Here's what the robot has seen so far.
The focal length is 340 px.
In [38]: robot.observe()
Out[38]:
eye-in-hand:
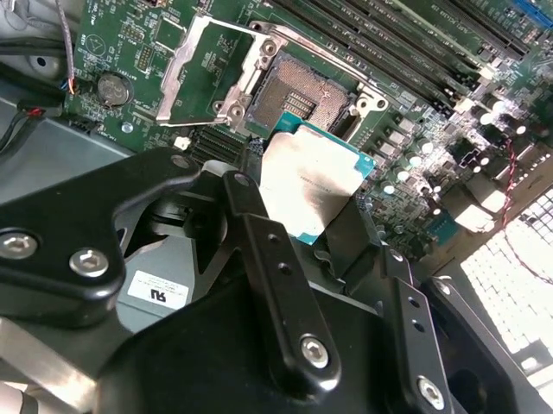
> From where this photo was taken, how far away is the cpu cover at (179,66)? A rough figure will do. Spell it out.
one hundred sixty-five millimetres
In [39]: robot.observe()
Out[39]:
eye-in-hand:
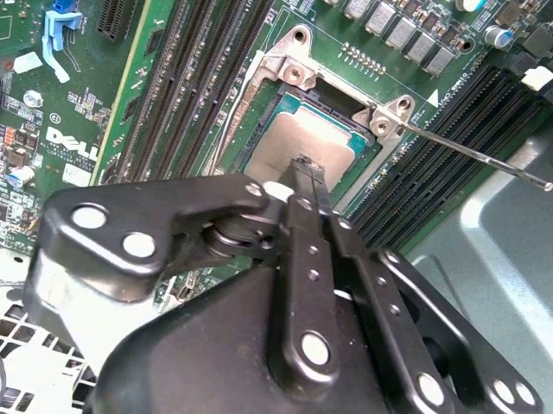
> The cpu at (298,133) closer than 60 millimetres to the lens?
nope
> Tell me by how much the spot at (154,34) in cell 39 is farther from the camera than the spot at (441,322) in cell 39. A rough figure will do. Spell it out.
twenty-two millimetres
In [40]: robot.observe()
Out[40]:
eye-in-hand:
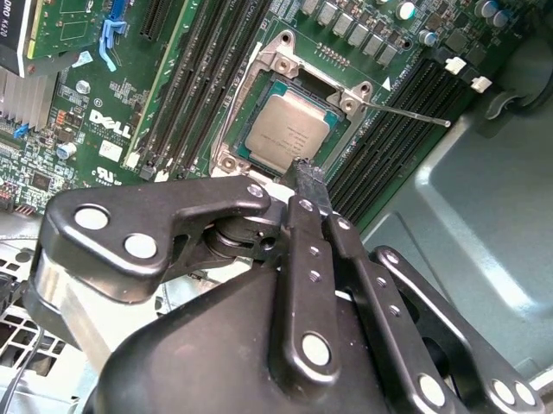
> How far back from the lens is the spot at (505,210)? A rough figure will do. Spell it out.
one hundred sixty-seven millimetres
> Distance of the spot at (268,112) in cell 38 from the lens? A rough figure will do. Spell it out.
two hundred thirty-two millimetres
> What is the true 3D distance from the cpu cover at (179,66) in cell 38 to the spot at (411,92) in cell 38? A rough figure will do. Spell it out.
one hundred forty-eight millimetres
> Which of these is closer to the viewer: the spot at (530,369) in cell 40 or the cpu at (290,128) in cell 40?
the spot at (530,369) in cell 40
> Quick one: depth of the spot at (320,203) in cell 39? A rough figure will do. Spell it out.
one hundred thirty-four millimetres
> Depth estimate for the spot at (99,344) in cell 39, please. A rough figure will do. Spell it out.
sixty-two millimetres
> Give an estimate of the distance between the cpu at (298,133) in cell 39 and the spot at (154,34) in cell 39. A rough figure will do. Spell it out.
seventy millimetres
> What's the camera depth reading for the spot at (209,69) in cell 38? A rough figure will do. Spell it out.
two hundred twenty millimetres
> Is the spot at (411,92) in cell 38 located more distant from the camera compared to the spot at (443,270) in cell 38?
nope
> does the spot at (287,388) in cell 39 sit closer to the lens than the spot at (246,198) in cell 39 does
yep
